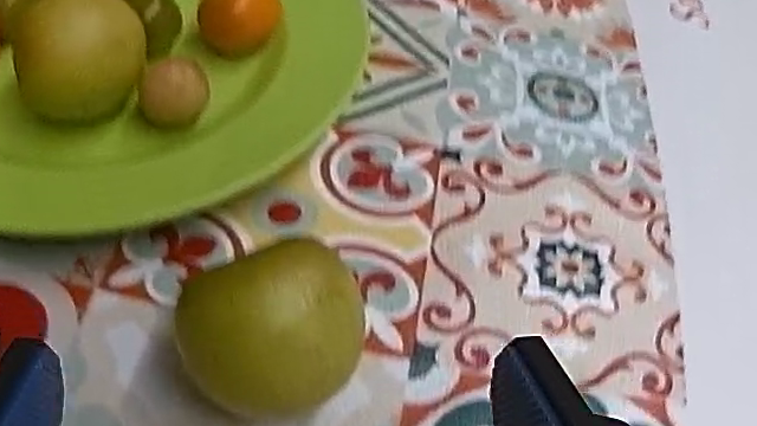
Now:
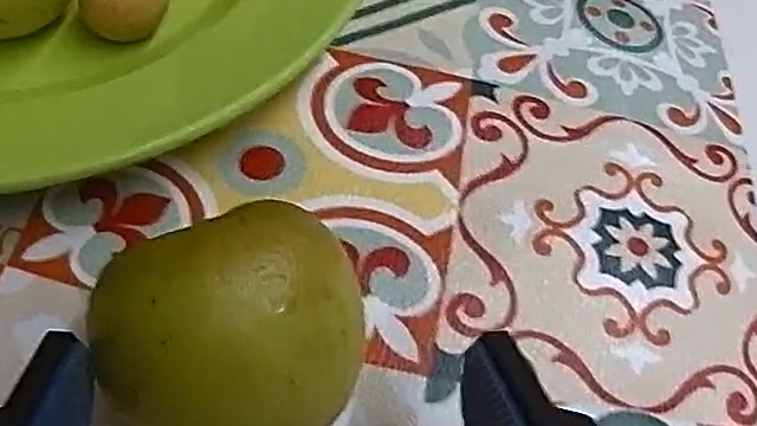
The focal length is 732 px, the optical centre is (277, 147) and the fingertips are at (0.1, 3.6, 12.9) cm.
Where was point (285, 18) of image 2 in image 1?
[298, 104]
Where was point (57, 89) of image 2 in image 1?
[126, 159]
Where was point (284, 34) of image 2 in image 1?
[298, 117]
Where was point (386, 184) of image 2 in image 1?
[377, 226]
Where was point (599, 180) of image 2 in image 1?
[540, 219]
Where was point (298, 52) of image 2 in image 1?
[309, 130]
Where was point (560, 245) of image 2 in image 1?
[508, 268]
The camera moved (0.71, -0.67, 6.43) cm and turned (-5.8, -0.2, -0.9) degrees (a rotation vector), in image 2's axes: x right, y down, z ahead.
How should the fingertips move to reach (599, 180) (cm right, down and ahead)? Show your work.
Same point in image 1: (540, 219)
Lens distortion: too large to triangulate
Depth ≈ 18.5 cm
Right of the camera ≈ 8.7 cm
Down from the camera ≈ 0.9 cm
From the fingertips = (right, down, depth) - fingertips = (8.7, 0.9, 18.5) - (0.1, 3.6, 12.9) = (8.6, -2.7, 5.6) cm
Between the fingers? no
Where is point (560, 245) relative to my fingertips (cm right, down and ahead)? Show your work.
Same point in image 1: (508, 268)
Lens distortion: noticeable, but triangulation still works here
Corrected for the turn = (508, 268) rotated by (5.8, 0.2, 0.9) degrees = (507, 197)
Parallax in x = 507 - 560 = -53 px
Pixels from centre = 507 - 277 = 230 px
Depth = (focal length * move right - pixels from centre * move ahead) / parallax = (732 * 0.71 - 230 * 6.43) / (-53) = (519.72 - 1478.9) / (-53) = -959.18 / (-53) = 18.1 cm
Right of the camera ≈ 7.4 cm
Down from the camera ≈ 2.6 cm
From the fingertips = (right, down, depth) - fingertips = (7.4, 2.6, 18.1) - (0.1, 3.6, 12.9) = (7.3, -1.0, 5.2) cm
Between the fingers? no
